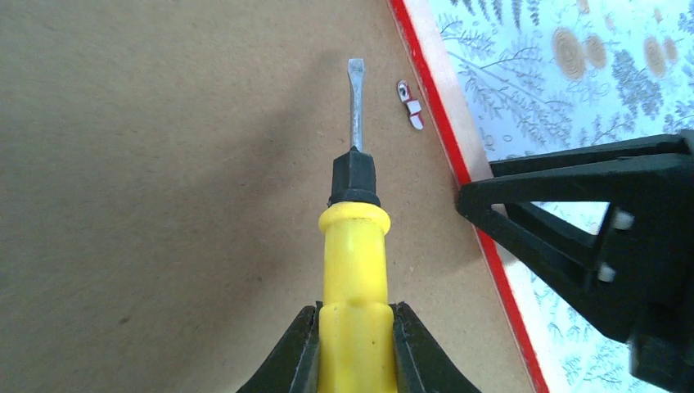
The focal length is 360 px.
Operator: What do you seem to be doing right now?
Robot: I seem to be holding a tool over a brown surface while another gripper is at the surface's edge.
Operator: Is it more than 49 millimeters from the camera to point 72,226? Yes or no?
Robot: yes
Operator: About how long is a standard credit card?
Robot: A standard credit card is about 8.6 centimetres long.
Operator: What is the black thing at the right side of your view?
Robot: It looks like another black robotic gripper with pointed fingers.
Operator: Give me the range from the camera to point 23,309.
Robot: 91 millimeters
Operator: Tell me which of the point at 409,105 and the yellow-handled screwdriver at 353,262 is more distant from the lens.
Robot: the point at 409,105
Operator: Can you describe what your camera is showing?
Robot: A yellow-handled screwdriver is held in my black gripper above a brown surface with a red and white edge, with a second black gripper on the right and a pale, plant-patterned surface beyond it.
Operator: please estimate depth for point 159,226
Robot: 108 millimeters
